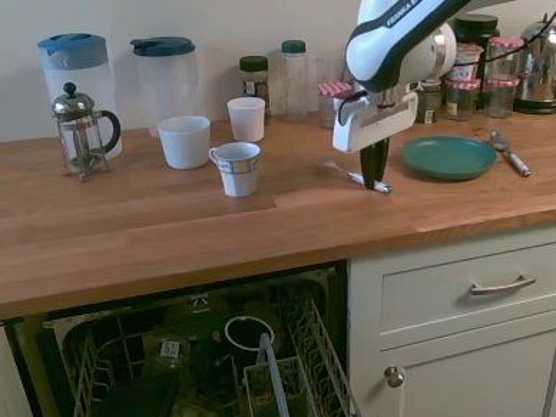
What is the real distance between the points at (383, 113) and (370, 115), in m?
0.040
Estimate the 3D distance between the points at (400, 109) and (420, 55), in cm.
21.3
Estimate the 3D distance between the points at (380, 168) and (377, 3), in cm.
29.8
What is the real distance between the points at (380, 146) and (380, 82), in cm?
23.8
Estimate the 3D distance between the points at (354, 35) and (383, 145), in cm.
26.4
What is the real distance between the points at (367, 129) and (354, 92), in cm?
6.7
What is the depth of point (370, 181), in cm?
102.9
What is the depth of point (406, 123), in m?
1.038
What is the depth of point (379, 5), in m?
0.874
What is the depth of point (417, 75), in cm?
82.5
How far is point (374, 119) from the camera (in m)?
0.964
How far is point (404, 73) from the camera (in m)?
0.803
